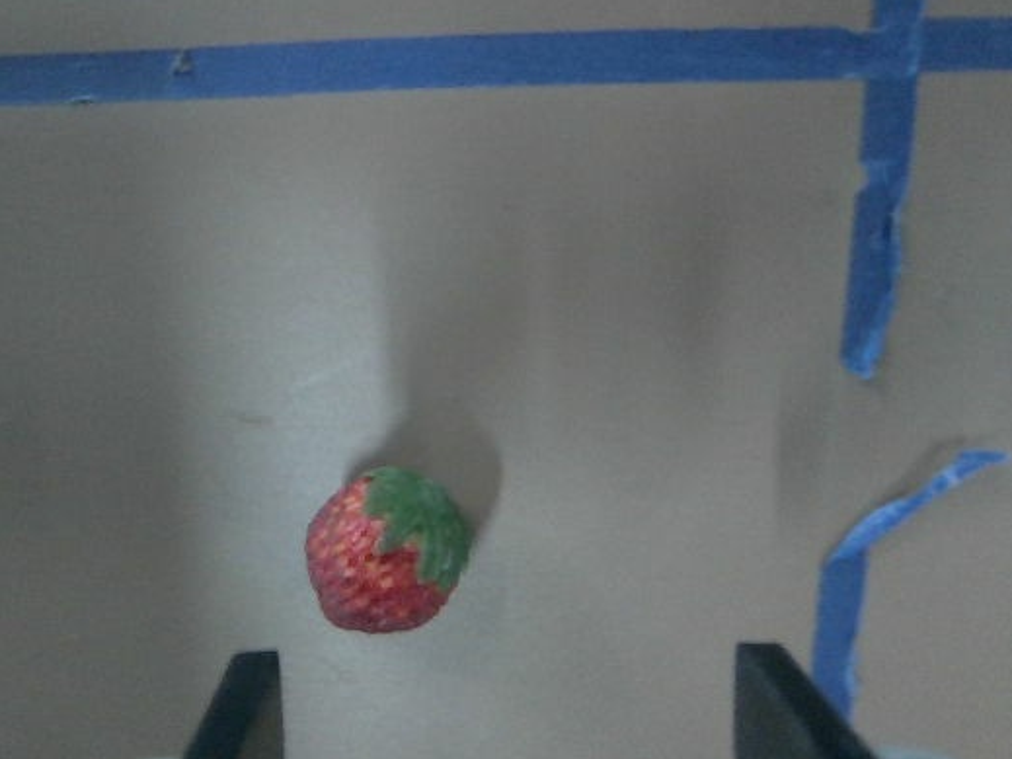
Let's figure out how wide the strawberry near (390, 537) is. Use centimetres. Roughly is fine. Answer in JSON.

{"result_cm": 3}

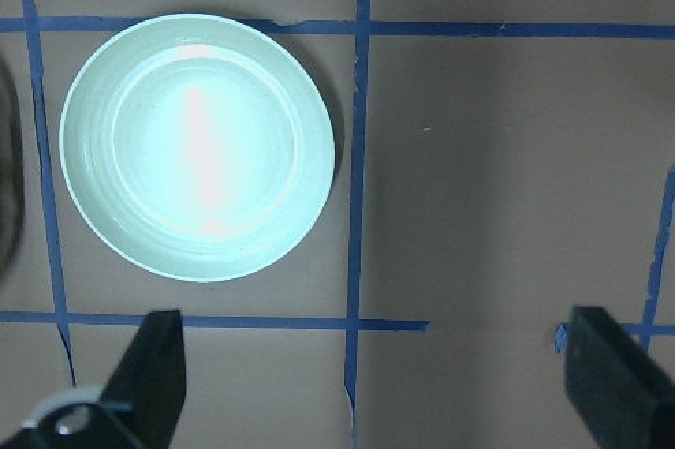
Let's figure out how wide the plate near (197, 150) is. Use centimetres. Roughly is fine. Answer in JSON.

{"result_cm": 20}

